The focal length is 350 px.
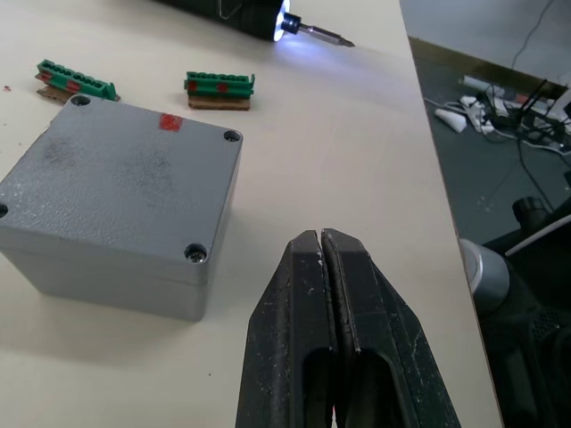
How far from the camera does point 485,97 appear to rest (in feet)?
4.771

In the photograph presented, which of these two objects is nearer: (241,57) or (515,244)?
(241,57)

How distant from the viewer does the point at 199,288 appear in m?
0.119

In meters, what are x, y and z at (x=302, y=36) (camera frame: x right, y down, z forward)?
(0.015, -0.148, 0.296)

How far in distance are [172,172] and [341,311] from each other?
0.278 ft

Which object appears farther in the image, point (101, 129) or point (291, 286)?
point (101, 129)

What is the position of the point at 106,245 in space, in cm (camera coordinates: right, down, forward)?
(-5.3, 1.0, 10.4)

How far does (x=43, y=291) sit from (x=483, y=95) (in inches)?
66.53

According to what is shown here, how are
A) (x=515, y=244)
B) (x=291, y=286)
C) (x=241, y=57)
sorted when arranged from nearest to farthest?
(x=291, y=286) → (x=241, y=57) → (x=515, y=244)

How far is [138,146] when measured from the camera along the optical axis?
0.129 meters

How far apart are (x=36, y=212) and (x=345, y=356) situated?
9.9 centimetres

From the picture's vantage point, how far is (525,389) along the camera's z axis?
0.697ft

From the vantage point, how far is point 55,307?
134 mm

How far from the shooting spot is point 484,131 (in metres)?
1.369

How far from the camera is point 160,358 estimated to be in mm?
131

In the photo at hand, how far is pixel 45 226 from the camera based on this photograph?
10.3 centimetres

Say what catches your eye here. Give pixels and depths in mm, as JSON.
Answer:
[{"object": "lid", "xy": [120, 177], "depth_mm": 119}]

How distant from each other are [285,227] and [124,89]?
13.7 centimetres
